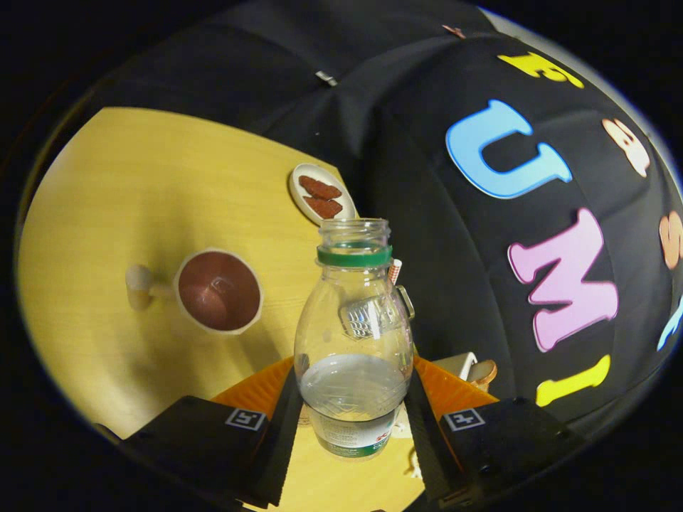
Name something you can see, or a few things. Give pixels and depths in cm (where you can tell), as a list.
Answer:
- striped straw (395,270)
- pale cup (218,291): 24.7 cm
- clear plastic bottle (353,334)
- small white plate (322,193): 60.2 cm
- yellow wooden table (133,192)

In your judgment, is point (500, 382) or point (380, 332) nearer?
point (380, 332)

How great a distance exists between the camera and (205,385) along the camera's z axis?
0.201 metres

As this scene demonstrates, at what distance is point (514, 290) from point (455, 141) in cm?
49.8

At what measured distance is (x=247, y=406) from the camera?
0.252ft

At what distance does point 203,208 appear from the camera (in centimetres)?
35.3

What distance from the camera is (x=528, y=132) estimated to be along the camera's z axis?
398 mm

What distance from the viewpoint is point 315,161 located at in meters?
0.803

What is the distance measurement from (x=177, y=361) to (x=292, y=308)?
0.724 ft

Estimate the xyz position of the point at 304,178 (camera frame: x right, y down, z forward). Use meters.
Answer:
(-0.102, -0.239, 0.589)

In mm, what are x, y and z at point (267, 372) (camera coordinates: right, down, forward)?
(-43, 75, 112)

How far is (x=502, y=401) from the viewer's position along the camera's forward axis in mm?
59

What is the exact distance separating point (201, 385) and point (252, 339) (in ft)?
0.363

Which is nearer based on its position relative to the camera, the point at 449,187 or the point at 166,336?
the point at 166,336

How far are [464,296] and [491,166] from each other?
0.407 m

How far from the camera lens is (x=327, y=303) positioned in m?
0.098

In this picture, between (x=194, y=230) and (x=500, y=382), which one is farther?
(x=500, y=382)

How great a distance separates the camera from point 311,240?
528 millimetres
